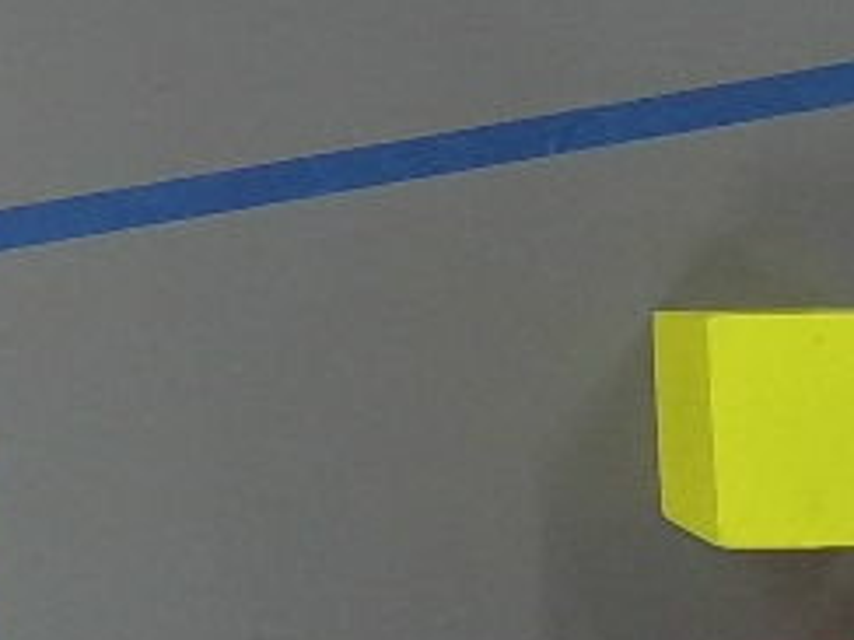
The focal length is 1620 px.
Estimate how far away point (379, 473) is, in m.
0.40
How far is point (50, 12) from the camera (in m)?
0.40
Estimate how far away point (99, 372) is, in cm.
39.9
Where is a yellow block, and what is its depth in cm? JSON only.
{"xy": [806, 421], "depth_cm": 34.2}
